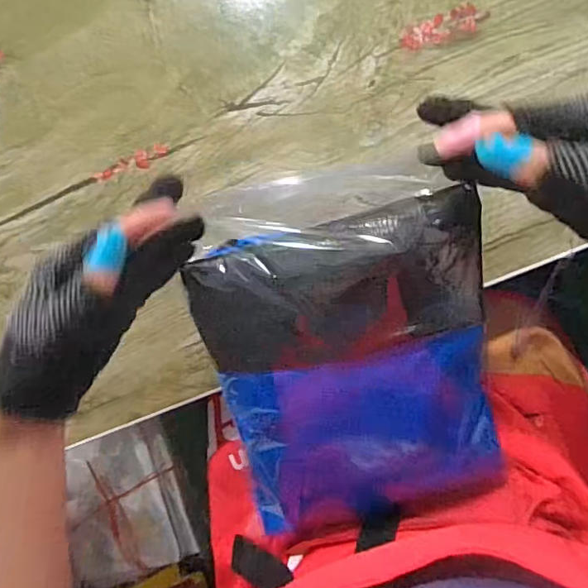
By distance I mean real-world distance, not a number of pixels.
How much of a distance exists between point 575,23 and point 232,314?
1.200 ft

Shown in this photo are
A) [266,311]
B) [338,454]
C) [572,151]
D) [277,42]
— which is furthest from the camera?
[277,42]

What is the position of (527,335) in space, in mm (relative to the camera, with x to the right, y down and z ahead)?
(207, 37, 468)

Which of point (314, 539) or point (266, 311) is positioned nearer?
point (266, 311)

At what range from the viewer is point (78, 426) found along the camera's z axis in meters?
0.47

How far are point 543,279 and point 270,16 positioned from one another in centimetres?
32.8

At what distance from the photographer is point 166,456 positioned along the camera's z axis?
0.89m

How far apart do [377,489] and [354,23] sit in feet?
1.30

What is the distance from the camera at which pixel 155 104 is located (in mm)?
480

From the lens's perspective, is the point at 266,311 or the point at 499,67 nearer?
the point at 266,311

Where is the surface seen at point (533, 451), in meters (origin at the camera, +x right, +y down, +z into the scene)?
(0.210, 0.138, 0.461)

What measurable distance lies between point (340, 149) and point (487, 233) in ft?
0.47

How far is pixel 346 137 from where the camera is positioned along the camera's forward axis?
45.6cm

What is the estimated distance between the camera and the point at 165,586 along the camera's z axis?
83.9cm

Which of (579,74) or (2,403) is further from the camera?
(579,74)

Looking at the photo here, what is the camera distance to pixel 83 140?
48.5 centimetres

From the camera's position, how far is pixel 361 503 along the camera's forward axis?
1.448 ft

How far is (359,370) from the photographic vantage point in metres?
0.39

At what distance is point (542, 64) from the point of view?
17.16 inches

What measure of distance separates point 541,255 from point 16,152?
1.546 ft

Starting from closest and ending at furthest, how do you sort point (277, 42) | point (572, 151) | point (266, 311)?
1. point (572, 151)
2. point (266, 311)
3. point (277, 42)

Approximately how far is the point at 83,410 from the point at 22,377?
7.02 inches

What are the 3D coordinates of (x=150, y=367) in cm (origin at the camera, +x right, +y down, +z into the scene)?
(-12.8, 6.6, 47.3)
